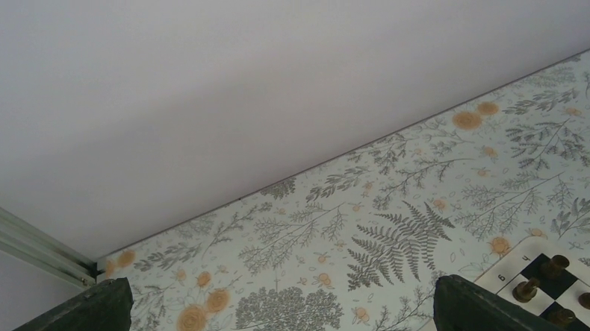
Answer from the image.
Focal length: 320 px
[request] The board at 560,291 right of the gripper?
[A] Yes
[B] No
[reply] A
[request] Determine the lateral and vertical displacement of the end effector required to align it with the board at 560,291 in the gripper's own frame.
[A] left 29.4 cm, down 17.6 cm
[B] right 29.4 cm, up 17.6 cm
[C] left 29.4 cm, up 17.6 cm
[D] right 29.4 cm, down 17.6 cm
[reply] D
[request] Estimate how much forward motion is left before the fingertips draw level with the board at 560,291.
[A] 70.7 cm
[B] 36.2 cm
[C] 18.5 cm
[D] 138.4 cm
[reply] C
